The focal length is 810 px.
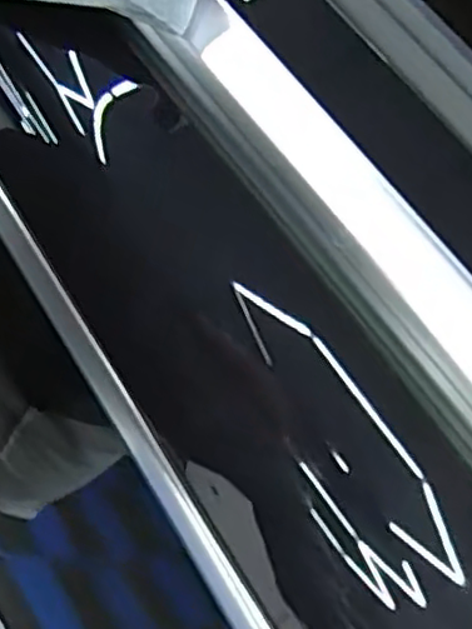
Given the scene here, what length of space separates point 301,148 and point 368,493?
0.568ft

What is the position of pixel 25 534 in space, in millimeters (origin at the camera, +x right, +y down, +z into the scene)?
(-202, 211, 786)

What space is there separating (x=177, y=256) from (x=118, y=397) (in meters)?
0.087

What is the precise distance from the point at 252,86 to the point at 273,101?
1.3 cm

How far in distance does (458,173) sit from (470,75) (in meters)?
0.049

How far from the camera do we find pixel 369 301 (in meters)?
0.352

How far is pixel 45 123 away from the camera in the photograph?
45.8 cm

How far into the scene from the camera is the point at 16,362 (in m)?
0.679

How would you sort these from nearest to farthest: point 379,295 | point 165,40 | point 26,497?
1. point 379,295
2. point 165,40
3. point 26,497

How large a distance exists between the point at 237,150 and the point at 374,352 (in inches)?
4.49

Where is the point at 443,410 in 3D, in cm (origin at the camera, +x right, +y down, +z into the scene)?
(8.7, 4.0, 34.3)

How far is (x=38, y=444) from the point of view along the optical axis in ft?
2.189

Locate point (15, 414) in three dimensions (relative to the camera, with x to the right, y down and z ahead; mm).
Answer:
(-188, 85, 693)

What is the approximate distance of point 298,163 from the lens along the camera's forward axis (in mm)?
358

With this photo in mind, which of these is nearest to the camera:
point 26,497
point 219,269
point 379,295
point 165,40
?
point 379,295

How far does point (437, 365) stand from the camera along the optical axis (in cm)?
33.6

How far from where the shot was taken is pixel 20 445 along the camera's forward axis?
67.7cm

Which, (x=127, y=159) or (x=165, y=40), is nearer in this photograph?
(x=165, y=40)

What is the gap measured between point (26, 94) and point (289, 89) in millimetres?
172

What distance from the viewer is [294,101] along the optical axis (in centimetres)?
36.3

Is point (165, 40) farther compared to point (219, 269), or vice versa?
point (219, 269)

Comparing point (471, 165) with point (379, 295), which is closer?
point (379, 295)

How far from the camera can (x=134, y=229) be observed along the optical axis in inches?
17.82
